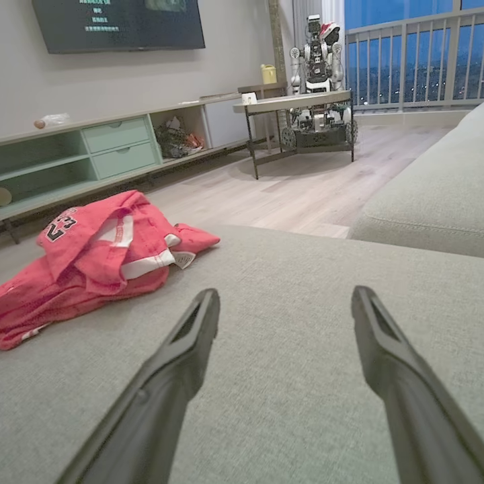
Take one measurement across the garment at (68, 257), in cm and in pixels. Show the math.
Physical span ≈ 11.1 cm
Opposite edges: (53, 220), (90, 311)
Span in pixels = √((90 − 53)² + (311 − 220)²) = 98 px
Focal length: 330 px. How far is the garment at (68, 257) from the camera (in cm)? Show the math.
Distance = focal length × physical span / span in pixels = 330 × 11.1 / 98 = 37.4 cm
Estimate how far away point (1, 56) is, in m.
1.706
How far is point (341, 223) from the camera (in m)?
1.422
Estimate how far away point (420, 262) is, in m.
0.362
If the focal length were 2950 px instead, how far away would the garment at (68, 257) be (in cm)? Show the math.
Distance = focal length × physical span / span in pixels = 2950 × 11.1 / 98 = 334.1 cm
